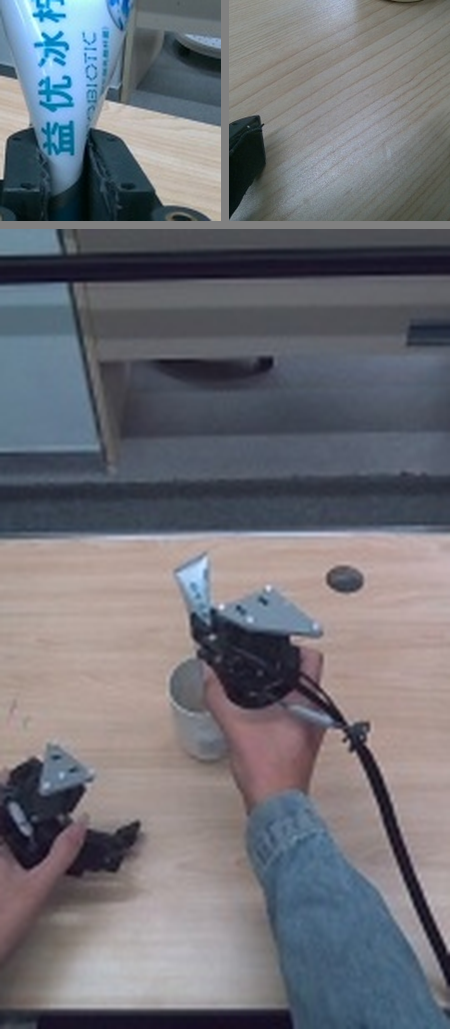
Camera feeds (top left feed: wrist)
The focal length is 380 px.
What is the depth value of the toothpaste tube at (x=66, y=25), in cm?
8.7 centimetres
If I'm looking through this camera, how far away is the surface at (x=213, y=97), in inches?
67.5 inches
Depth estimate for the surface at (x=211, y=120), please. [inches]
61.7 inches
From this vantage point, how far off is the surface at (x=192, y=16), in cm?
138.2 centimetres
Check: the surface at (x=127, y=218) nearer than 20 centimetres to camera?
yep
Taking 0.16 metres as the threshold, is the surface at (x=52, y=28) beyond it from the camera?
nope
